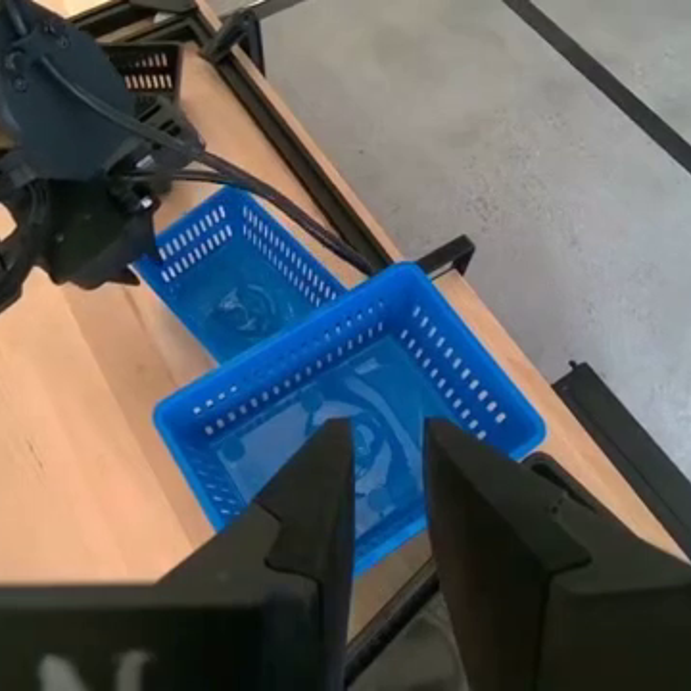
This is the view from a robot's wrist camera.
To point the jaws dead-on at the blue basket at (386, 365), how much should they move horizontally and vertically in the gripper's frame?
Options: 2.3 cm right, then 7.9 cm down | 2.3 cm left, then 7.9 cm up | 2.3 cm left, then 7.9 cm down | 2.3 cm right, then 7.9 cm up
2.3 cm right, then 7.9 cm down
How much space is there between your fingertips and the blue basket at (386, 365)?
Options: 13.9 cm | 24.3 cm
24.3 cm
